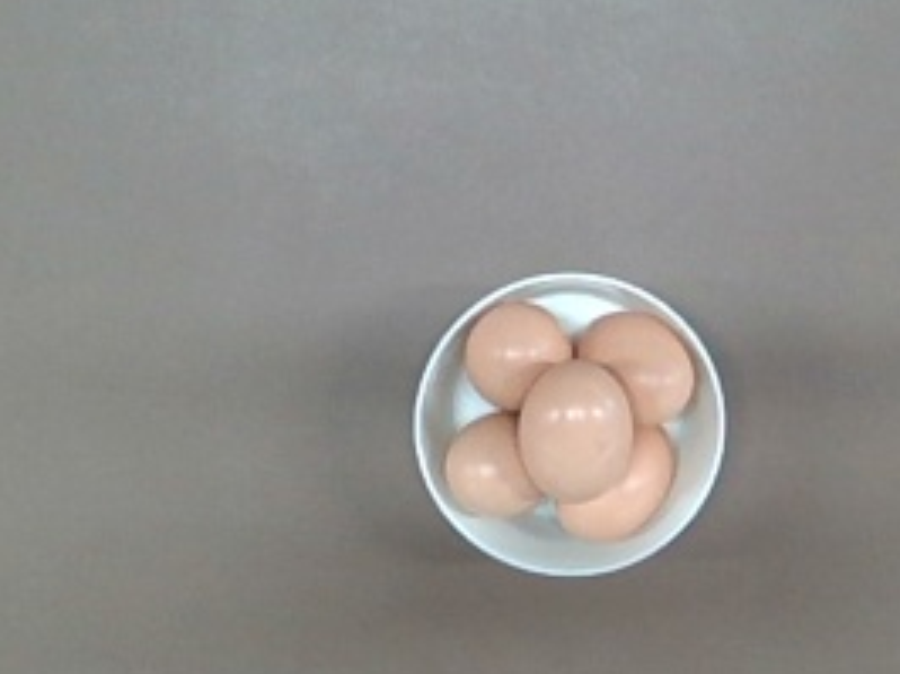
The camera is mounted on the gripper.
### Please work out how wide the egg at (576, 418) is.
roughly 42 millimetres

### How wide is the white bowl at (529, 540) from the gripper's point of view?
roughly 120 millimetres

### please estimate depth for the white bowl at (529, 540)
roughly 519 millimetres

